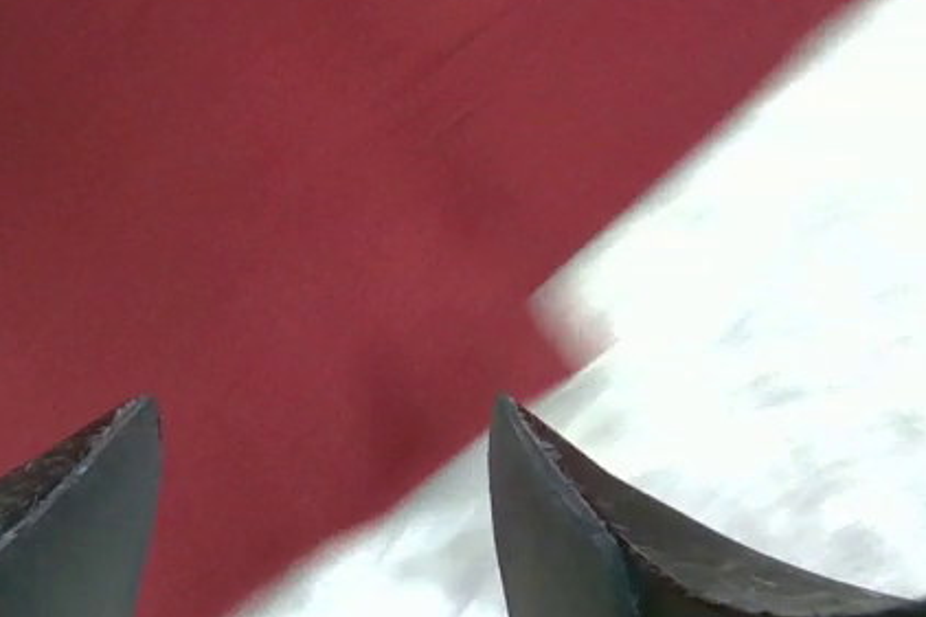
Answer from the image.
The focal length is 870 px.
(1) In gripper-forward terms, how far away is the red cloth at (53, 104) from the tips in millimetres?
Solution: approx. 115 millimetres
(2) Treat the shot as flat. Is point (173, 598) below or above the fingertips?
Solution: below
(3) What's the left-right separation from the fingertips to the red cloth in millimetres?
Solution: left: 78 millimetres
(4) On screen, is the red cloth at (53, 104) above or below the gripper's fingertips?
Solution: above
